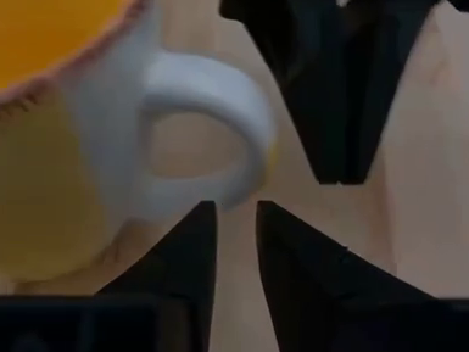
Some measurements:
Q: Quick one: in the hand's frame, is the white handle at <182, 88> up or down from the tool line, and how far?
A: up 1.5 in
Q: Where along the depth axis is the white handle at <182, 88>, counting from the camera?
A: 3.8 in
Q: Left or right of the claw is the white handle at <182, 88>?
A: left
